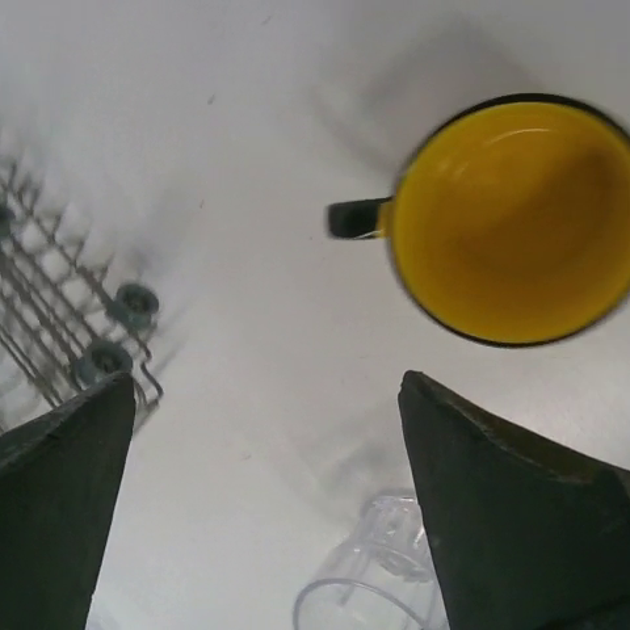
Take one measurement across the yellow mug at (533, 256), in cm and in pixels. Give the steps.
True span ~ 8.7 cm
Edges: (440, 128), (585, 327)
Span in the image = sqrt((585 - 440)**2 + (327 - 128)**2) = 246 px
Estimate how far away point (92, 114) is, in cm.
36.2
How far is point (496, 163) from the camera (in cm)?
24.9
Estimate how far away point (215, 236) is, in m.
0.342
